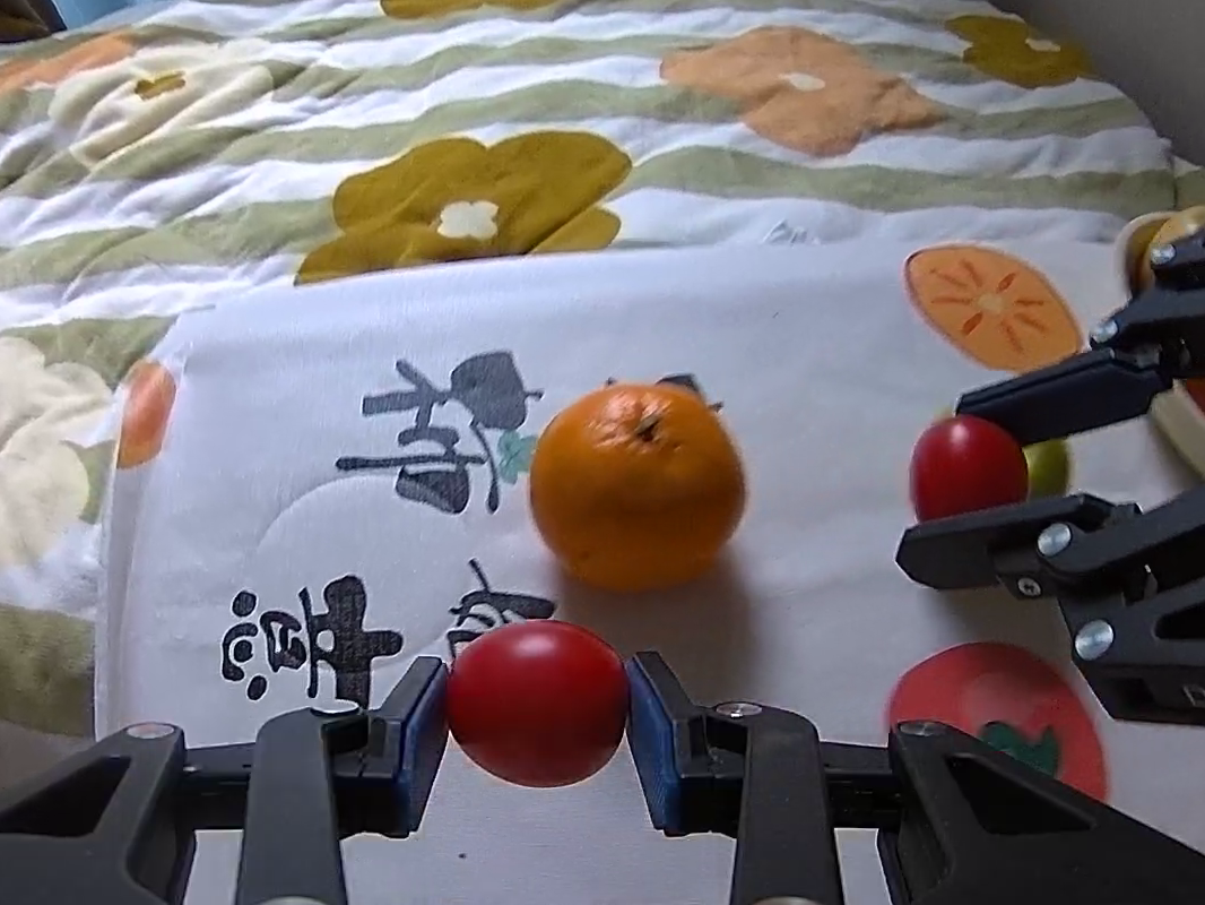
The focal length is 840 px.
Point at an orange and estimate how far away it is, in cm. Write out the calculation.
Pixel: (636, 483)
Edges: (528, 490), (746, 485)
Size in the image = sqrt((746 - 528)**2 + (490 - 485)**2) = 218 px
Physical size ~ 6.0 cm
Distance = focal length * physical size / size in the image = 840 * 6.0 / 218 = 23.1 cm
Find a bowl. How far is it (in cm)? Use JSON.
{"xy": [1196, 438], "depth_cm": 24.4}
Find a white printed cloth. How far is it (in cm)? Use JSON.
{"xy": [781, 336], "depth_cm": 31.0}
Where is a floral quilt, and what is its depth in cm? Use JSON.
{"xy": [216, 155], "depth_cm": 75.7}
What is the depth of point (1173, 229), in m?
0.280
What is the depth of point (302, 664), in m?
0.235
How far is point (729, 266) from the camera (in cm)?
33.6
